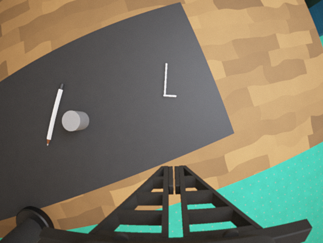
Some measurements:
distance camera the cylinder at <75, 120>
Close to 30.8cm.

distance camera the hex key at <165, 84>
Close to 36.0cm.

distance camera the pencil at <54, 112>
Close to 34.7cm.

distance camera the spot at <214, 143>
Close to 37.1cm.

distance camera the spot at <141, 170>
Close to 36.4cm.

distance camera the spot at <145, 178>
Close to 36.6cm.

